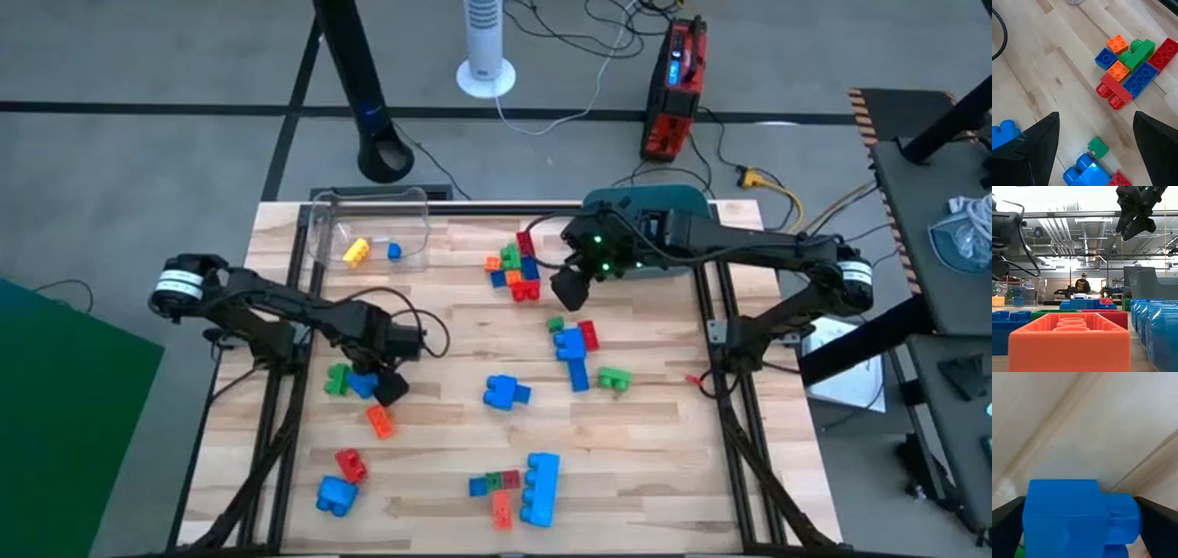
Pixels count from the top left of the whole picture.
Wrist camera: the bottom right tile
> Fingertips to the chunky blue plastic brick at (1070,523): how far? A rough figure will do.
It measures 34mm.
